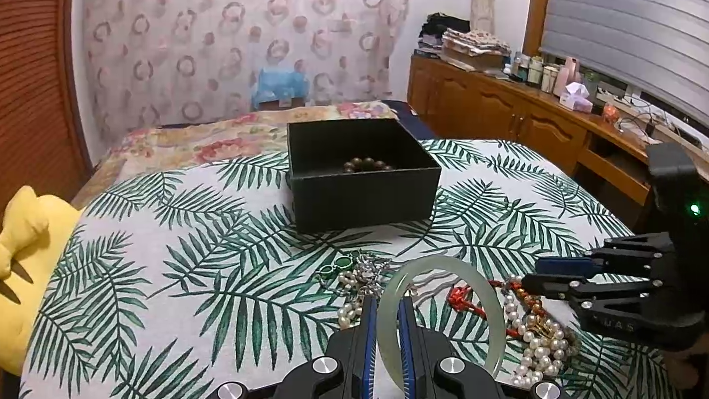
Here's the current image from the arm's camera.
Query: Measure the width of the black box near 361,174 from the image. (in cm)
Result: The physical width of the black box near 361,174 comes out to 12.6 centimeters.
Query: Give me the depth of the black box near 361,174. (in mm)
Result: The distance between the lens and the black box near 361,174 is 241 millimeters.
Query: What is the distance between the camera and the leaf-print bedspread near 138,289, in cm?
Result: The depth of the leaf-print bedspread near 138,289 is 18.6 centimeters.
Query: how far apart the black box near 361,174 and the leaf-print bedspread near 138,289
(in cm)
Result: The black box near 361,174 and the leaf-print bedspread near 138,289 sit about 21.1 centimeters from each other.
